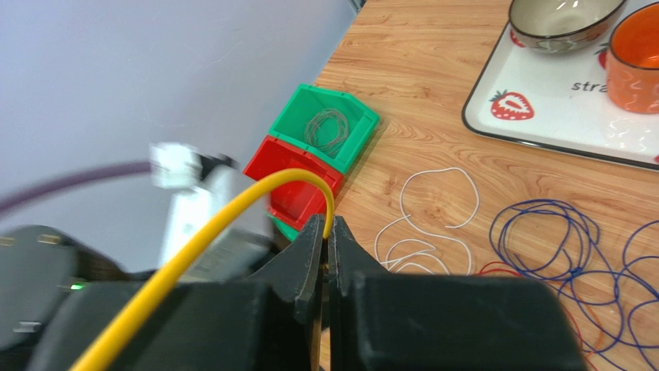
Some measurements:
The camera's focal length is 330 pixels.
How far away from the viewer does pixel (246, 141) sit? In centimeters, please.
77.8

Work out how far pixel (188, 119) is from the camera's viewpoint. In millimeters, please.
674

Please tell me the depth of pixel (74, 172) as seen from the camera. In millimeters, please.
579

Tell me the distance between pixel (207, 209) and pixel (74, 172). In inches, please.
22.4

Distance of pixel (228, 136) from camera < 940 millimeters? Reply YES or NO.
YES

